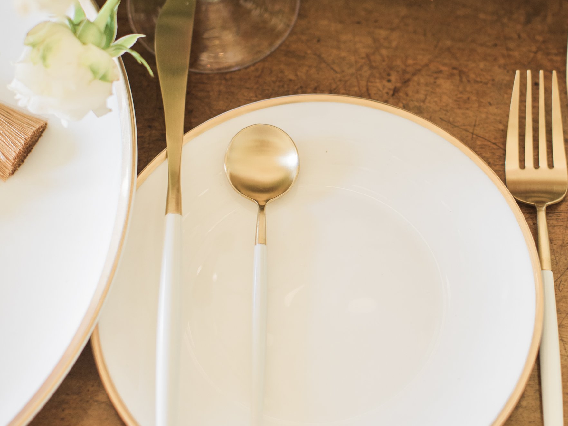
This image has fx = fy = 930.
**Estimate how far from the lens the gold knife is.**
Around 33.7 cm

**Which object, the point at [396, 314] or the point at [235, 76], has more distance to the camera?**
The point at [235, 76]

**What's the z-distance of the gold spoon from the camera?**
Around 36.2 cm

